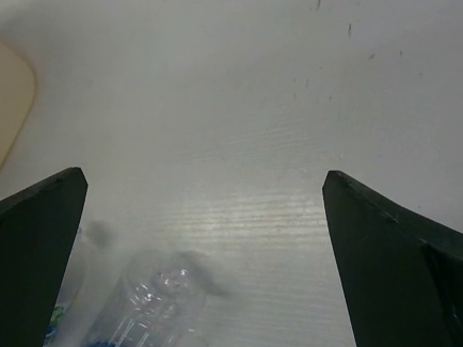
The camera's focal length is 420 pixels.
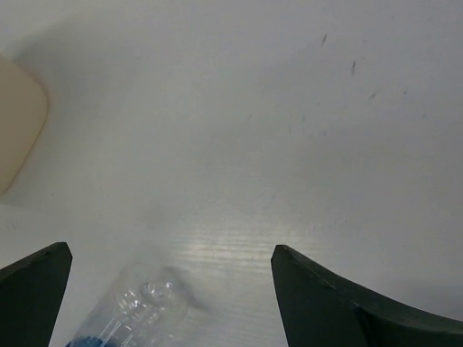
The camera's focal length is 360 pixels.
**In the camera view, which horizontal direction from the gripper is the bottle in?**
left

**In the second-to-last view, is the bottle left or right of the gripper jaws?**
left

